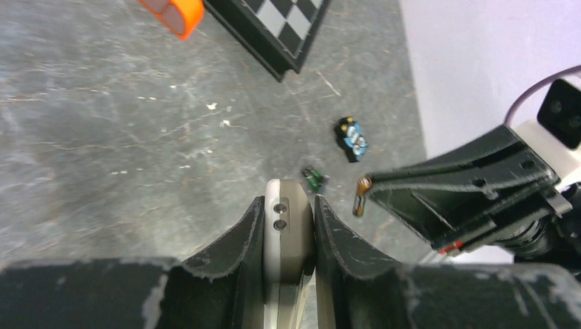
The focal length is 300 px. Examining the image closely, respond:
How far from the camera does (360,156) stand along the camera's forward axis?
0.506m

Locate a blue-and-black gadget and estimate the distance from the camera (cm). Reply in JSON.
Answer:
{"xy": [351, 139], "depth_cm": 49.2}

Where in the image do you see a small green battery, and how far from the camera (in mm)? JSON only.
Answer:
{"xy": [316, 179], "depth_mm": 436}

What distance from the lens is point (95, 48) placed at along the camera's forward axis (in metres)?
0.260

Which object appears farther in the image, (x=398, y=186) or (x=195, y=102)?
(x=195, y=102)

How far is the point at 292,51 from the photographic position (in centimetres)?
38.5

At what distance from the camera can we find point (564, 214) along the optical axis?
0.787 ft

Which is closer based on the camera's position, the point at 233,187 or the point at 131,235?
the point at 131,235

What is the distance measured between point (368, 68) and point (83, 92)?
0.494 meters

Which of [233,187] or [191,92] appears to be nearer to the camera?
[191,92]

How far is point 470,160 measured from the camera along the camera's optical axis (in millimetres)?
222

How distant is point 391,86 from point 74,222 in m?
0.620

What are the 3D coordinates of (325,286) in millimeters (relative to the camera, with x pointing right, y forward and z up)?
(9, 90, -37)

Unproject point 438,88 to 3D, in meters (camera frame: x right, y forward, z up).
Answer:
(0.368, 0.758, 0.197)

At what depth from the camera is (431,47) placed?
0.755m

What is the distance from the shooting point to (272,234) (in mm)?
114

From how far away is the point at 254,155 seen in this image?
1.216 feet

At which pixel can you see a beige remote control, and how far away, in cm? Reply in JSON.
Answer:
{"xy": [289, 219], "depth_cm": 11.9}

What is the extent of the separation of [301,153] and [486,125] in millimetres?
524

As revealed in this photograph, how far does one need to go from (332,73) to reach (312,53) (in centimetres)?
5.6
